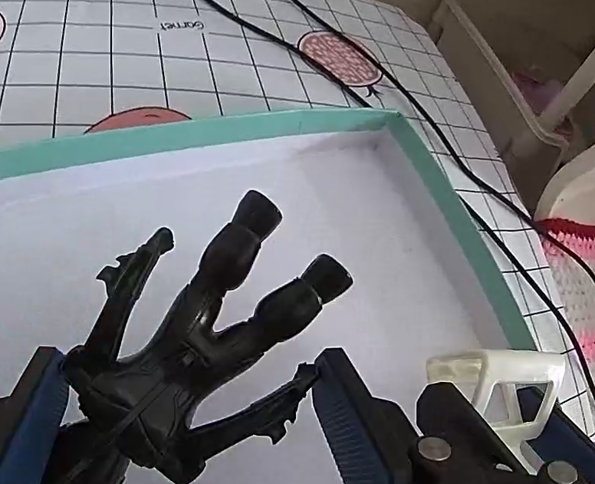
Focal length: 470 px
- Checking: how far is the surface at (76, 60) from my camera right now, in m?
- Around 0.225 m.
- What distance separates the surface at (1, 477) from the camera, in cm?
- Around 6.1 cm.
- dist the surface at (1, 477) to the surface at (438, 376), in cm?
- Around 15.2 cm.
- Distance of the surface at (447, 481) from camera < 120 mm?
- Yes.
